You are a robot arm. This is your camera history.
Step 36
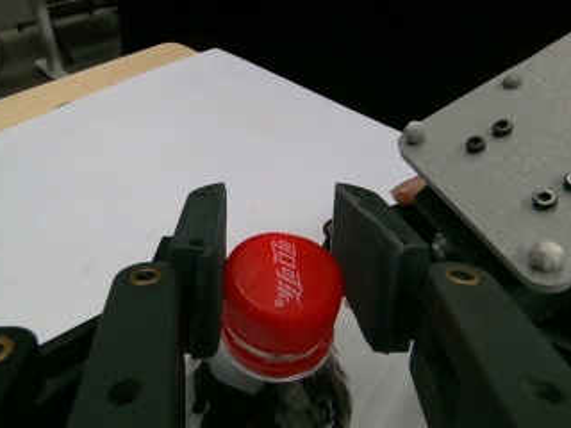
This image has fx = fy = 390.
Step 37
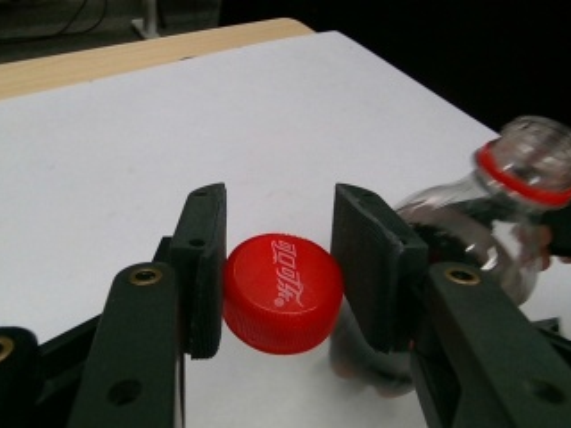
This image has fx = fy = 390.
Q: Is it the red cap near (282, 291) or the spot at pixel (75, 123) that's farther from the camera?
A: spot at pixel (75, 123)
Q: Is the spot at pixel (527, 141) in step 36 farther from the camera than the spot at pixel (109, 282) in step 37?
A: No
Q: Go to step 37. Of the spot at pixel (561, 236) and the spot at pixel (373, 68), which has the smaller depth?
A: spot at pixel (561, 236)
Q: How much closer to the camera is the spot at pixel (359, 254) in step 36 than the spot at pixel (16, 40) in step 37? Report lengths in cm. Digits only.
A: 125.8
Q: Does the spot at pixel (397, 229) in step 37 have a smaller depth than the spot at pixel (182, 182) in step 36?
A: Yes
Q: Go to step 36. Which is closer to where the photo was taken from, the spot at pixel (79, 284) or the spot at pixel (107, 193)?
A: spot at pixel (79, 284)
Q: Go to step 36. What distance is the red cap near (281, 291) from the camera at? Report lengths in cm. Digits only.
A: 9.1
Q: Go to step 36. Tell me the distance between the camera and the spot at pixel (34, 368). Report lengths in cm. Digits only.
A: 5.8
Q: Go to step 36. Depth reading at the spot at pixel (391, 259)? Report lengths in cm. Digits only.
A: 8.2
